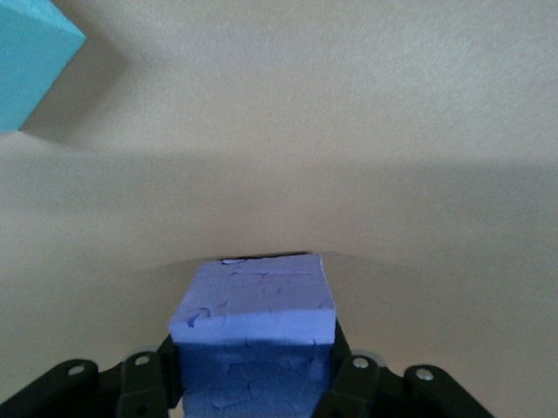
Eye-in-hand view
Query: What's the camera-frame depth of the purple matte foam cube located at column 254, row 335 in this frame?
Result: 11.9 centimeters.
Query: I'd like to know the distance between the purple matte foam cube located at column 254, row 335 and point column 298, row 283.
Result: 3.0 centimeters.
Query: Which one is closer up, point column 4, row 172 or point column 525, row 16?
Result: Point column 525, row 16.
